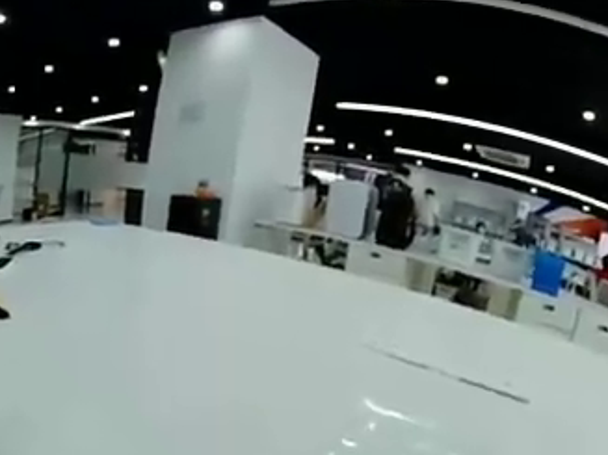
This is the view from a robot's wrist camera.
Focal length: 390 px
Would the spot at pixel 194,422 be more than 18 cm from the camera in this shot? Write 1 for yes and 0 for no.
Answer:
1
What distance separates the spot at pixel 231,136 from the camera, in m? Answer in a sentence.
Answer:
The distance from the camera to the spot at pixel 231,136 is 2.850 m.
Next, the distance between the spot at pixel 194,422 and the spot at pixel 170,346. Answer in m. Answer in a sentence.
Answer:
The distance of the spot at pixel 194,422 from the spot at pixel 170,346 is about 0.180 m.
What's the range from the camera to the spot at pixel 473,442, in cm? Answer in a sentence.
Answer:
The spot at pixel 473,442 has a depth from the camera of 35.8 cm.
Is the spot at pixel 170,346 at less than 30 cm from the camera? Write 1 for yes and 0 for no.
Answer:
0
